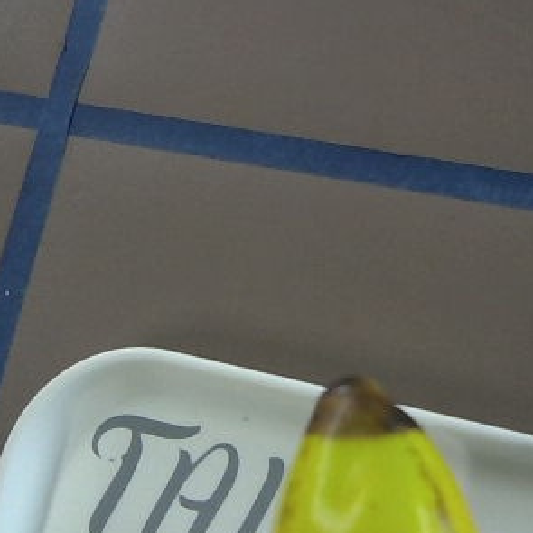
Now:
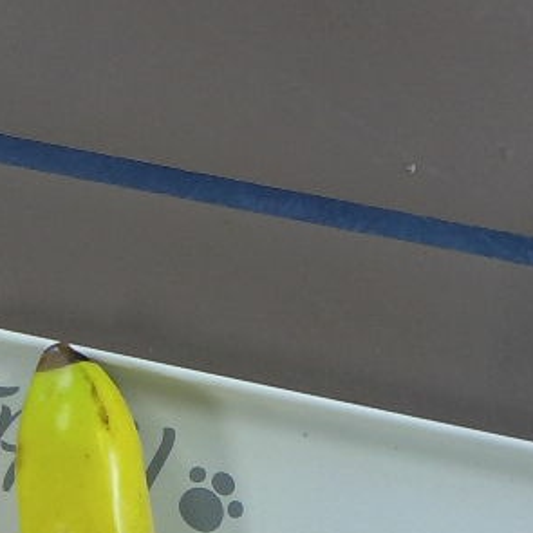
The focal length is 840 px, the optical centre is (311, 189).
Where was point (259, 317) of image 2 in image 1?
[501, 340]
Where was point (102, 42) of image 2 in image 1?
[289, 4]
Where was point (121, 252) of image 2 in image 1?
[321, 257]
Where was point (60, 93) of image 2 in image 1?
[242, 66]
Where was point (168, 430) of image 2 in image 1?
hidden
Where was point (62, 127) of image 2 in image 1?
[245, 107]
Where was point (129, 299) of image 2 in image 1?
[332, 316]
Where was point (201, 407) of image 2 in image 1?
hidden
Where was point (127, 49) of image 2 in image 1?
[320, 10]
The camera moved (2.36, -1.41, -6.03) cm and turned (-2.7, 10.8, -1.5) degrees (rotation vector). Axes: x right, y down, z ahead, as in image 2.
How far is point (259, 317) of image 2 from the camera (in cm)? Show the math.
In image 1: (501, 340)
Lens distortion: small
Without the rotation = (501, 340) rotated by (2.7, -10.8, 1.5) degrees = (335, 299)
Parallax in x = 335 - 259 = 76 px
Pixels from centre = 335 - 311 = 24 px
Depth = (focal length * move right - pixels from centre * move ahead) / parallax = (840 * 2.36 - 24 * (-6.03)) / 76 = (1982.4 - (-144.72)) / 76 = 2127.12 / 76 = 28.0 cm
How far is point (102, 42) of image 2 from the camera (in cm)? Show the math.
In image 1: (289, 4)
Lens distortion: small
Without the rotation = (289, 4) rotated by (2.7, -10.8, 1.5) degrees = (132, -45)
Parallax in y = -45 - 42 = -87 px
Pixels from centre = -45 - 189 = -234 px
Depth = (focal length * move down - pixels from centre * move ahead) / parallax = (840 * (-1.41) - (-234) * (-6.03)) / (-87) = (-1184.4 - 1411.02) / (-87) = -2595.42 / (-87) = 29.8 cm
